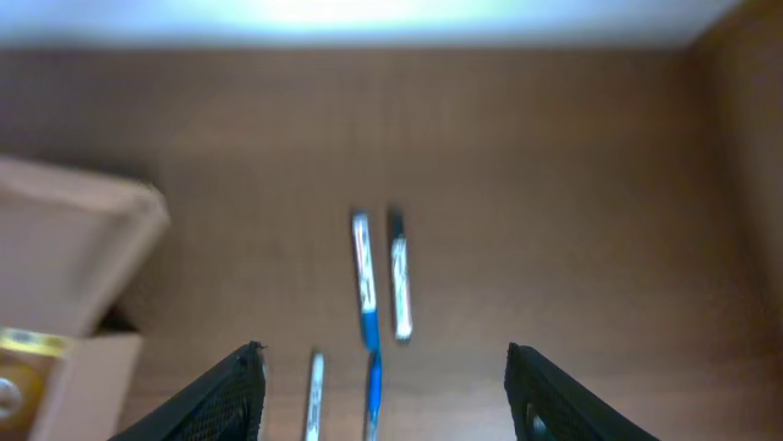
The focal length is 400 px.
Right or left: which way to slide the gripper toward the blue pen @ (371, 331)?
My answer: left.
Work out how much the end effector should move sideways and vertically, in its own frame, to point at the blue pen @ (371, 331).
It's 19 millimetres left and 198 millimetres down.
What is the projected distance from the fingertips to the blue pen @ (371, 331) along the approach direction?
246 millimetres ahead.
